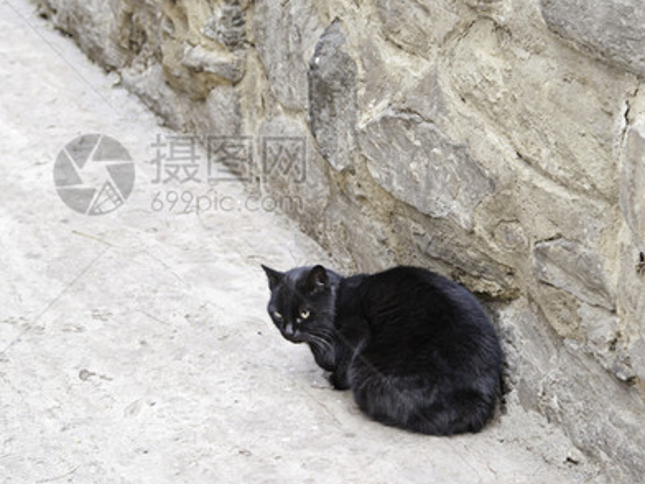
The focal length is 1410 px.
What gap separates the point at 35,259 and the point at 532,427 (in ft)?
3.97

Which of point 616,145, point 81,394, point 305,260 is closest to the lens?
point 616,145

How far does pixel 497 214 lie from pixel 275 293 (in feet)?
1.67

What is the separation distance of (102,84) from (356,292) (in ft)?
4.80

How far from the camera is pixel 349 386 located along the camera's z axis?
113 inches

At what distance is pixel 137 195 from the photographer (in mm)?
3561

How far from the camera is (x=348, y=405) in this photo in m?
2.85

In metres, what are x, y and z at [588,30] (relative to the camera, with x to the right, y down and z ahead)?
(0.43, -0.35, 2.36)

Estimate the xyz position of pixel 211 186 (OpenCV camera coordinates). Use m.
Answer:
(-0.28, -0.14, 3.62)

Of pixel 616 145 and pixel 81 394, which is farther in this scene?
pixel 81 394

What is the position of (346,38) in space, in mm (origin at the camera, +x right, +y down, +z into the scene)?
(51, -435, 3033)

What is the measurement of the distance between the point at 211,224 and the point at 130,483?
3.31 ft

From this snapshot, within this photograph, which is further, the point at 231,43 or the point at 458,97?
the point at 231,43

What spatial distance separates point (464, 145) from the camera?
2746 mm

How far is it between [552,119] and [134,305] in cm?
107

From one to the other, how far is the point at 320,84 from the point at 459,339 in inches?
28.7

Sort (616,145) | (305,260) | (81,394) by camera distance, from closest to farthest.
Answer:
1. (616,145)
2. (81,394)
3. (305,260)

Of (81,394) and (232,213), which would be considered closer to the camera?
(81,394)

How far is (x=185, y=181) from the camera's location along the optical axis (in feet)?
11.9

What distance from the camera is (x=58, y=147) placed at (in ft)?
12.2

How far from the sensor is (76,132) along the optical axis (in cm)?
379

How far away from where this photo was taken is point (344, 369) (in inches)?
113

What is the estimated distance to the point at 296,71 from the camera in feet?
10.7
